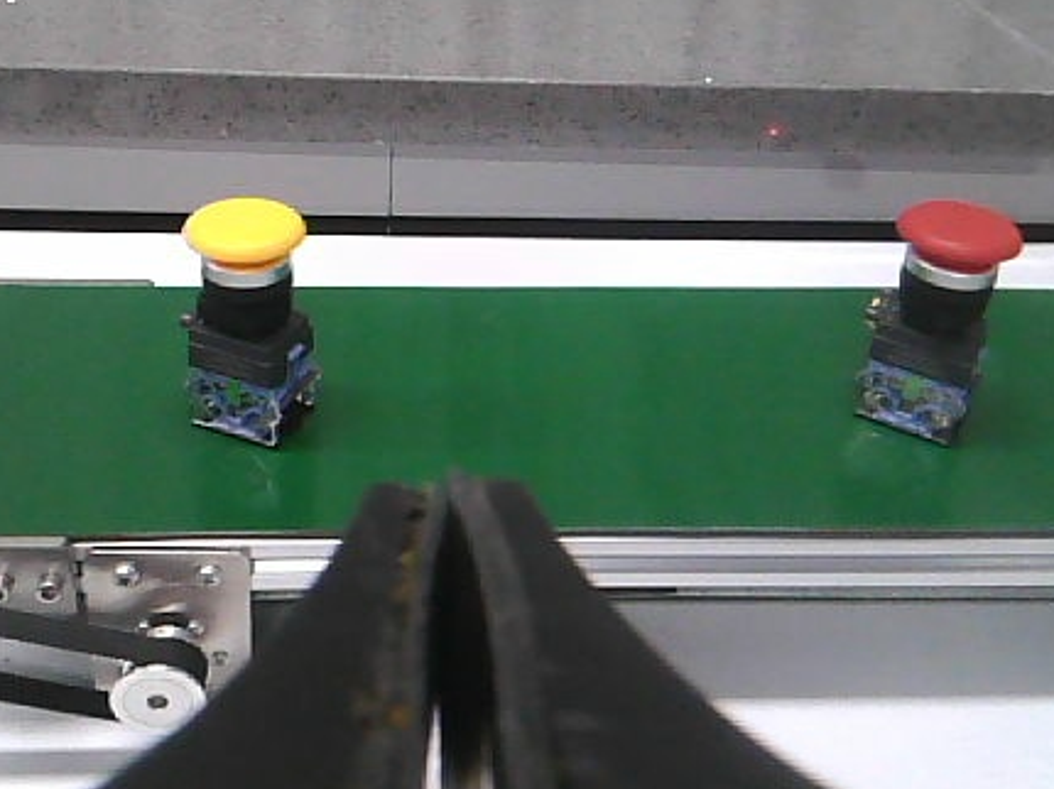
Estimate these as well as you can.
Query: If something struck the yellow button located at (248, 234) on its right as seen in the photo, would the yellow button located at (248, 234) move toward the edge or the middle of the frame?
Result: the edge
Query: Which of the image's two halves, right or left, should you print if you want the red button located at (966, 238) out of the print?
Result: left
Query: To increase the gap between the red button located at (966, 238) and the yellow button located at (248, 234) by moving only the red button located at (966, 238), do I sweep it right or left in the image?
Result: right
